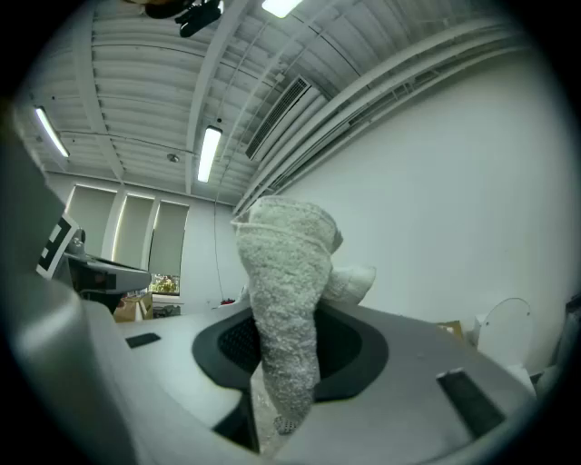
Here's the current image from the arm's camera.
Need the farther of the point at <402, 232> and the point at <230, 267> from the camera. -> Between the point at <402, 232> and the point at <230, 267>, the more distant from the lens is the point at <230, 267>.
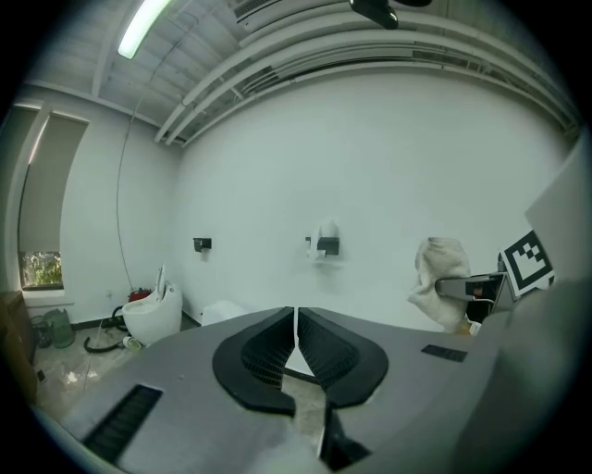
Need the farther of the point at <194, 204> and the point at <325, 204> from the camera. -> Between the point at <194, 204> and the point at <325, 204>, the more distant from the lens is the point at <194, 204>.
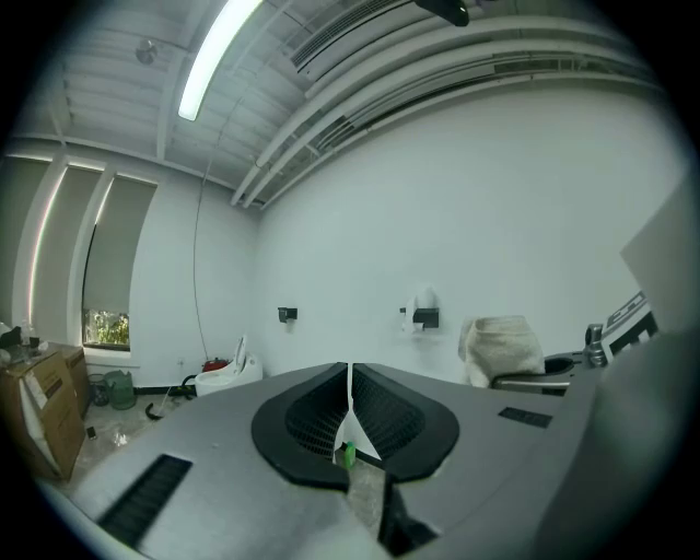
Need the farther of the point at <480, 301> and the point at <310, 195> from the camera. -> Between the point at <480, 301> and the point at <310, 195>, the more distant from the lens is the point at <310, 195>.
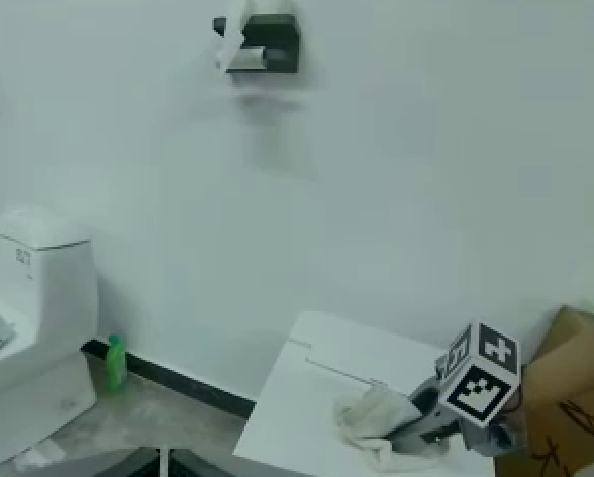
Need the farther of the point at <5, 451> and the point at <67, 83> from the camera. -> Between the point at <5, 451> and the point at <67, 83>, the more distant from the lens is the point at <67, 83>.
